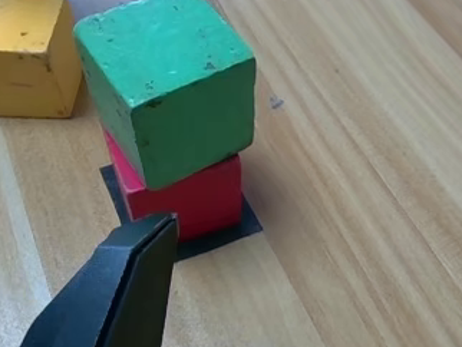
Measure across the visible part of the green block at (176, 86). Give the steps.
Physical size ~ 5.4 cm
Endpoints: (140, 1), (209, 163)
Size in pixels = sqrt((209 - 140)**2 + (163 - 1)**2) = 176 px
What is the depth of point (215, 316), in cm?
20.3
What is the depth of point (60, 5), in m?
0.232
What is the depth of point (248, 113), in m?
0.179
